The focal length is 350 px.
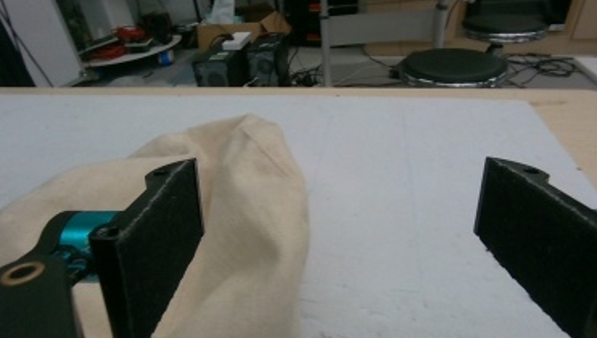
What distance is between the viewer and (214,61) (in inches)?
60.89

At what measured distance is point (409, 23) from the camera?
1.75 metres

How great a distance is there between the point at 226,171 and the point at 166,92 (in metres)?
0.35

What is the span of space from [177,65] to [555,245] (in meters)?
3.02

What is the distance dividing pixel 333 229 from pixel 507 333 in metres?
0.10

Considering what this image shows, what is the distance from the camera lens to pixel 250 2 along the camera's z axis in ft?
9.62

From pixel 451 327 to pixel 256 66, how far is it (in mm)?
1670

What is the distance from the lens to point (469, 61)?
1100 millimetres

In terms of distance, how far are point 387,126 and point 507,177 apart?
0.25m

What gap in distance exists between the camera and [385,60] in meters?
2.49

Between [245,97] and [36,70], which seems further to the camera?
[36,70]

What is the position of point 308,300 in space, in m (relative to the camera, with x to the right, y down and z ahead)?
(0.005, 0.069, 0.184)

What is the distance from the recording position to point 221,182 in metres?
0.17

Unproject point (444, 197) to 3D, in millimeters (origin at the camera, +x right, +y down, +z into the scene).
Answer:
(101, 19, 241)

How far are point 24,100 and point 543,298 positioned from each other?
0.60 meters

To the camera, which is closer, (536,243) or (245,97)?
(536,243)

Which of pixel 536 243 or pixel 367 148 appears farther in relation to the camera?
pixel 367 148

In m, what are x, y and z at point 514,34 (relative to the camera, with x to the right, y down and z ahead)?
(0.805, -0.503, 1.279)

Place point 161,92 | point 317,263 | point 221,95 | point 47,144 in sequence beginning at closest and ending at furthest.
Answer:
1. point 317,263
2. point 47,144
3. point 221,95
4. point 161,92

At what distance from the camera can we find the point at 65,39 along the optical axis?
6.974 feet

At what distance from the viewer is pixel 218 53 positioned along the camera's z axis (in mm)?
1622

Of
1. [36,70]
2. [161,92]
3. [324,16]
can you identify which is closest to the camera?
[161,92]

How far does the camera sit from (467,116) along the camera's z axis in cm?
33.4
